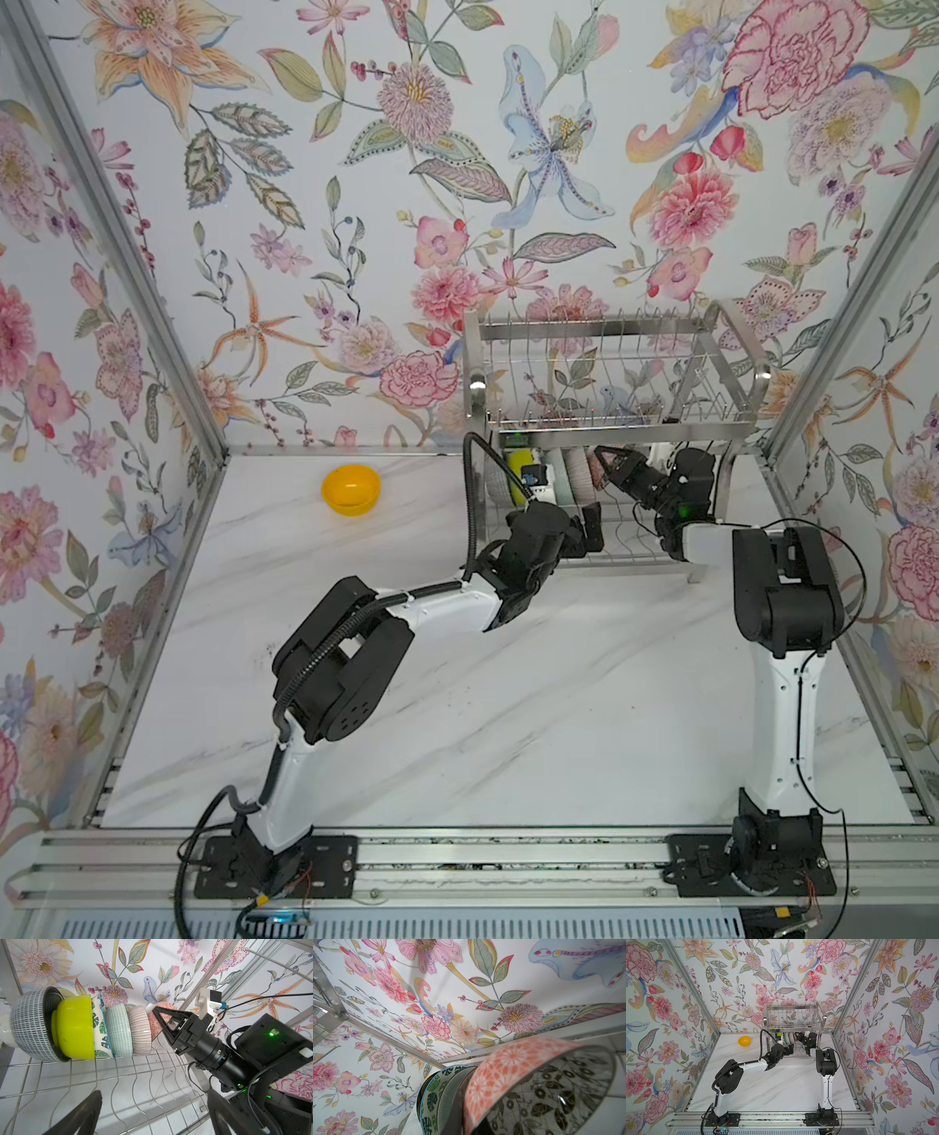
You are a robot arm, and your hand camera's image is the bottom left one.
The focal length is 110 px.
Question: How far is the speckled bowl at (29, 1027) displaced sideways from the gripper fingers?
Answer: 147 millimeters left

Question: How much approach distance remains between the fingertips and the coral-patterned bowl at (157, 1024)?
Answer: About 155 millimeters

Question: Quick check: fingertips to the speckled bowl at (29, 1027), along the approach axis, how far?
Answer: About 59 millimeters

